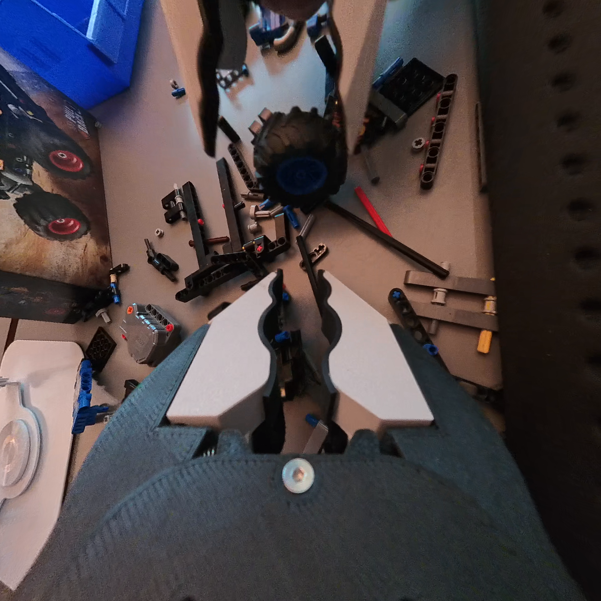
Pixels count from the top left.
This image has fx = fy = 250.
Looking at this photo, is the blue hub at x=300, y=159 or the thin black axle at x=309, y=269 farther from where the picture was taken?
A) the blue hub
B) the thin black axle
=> B)
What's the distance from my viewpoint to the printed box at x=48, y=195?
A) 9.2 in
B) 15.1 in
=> A)
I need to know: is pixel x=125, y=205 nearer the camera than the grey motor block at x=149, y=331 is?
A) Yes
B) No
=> B)
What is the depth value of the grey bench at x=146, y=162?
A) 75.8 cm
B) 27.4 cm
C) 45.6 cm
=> B)
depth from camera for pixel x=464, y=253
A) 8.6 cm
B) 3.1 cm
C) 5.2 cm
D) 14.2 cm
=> D)
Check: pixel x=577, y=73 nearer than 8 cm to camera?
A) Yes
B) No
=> B)
